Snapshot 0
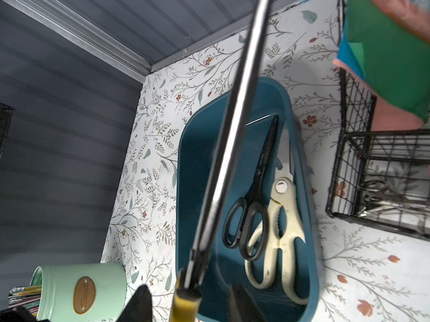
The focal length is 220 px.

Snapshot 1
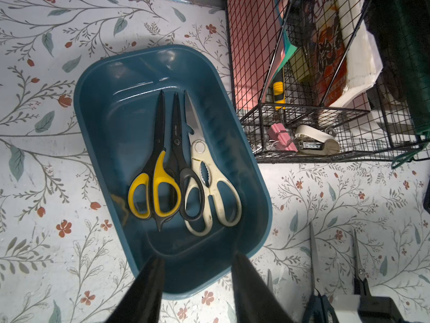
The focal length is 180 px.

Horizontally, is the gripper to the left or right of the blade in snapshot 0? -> left
